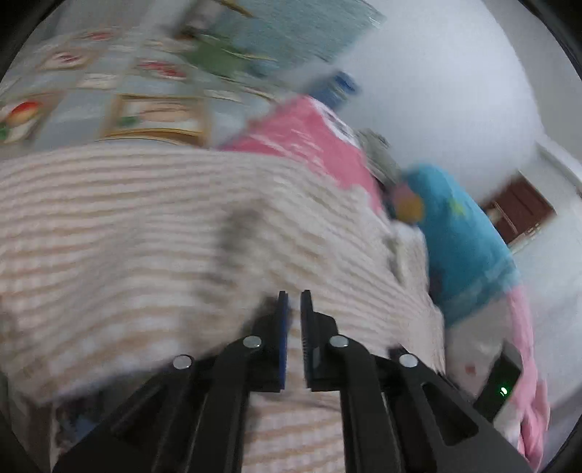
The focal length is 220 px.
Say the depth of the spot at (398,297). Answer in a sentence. The spot at (398,297) is at a depth of 23.2 cm.
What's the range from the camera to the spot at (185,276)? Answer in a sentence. The distance from the camera to the spot at (185,276) is 9.6 cm.
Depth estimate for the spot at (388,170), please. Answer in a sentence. The spot at (388,170) sits 55.1 cm from the camera.
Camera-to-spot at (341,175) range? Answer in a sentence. The distance from the camera to the spot at (341,175) is 34.7 cm.
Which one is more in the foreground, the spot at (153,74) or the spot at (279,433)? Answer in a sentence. Of the spot at (153,74) and the spot at (279,433), the one in front from the camera's view is the spot at (279,433).
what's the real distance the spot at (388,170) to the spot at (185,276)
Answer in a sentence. Taking depth into account, the spot at (388,170) and the spot at (185,276) are 59.5 cm apart.
